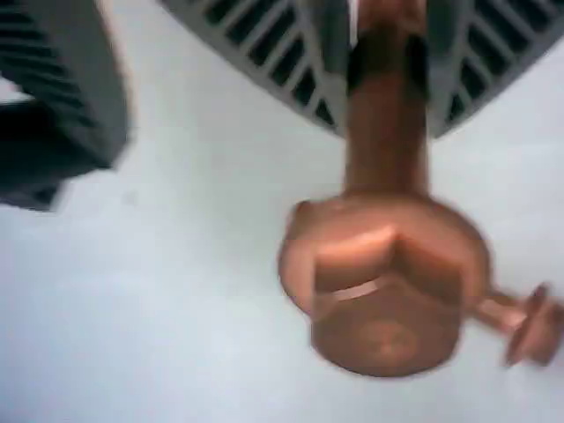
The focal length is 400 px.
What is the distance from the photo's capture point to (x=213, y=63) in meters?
0.208

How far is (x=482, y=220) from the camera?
257mm

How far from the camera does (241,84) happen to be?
212mm

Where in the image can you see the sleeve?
[387, 265]

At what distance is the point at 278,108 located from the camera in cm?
21.8

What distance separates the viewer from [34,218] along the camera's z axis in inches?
7.16

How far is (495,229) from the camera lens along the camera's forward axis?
259 mm
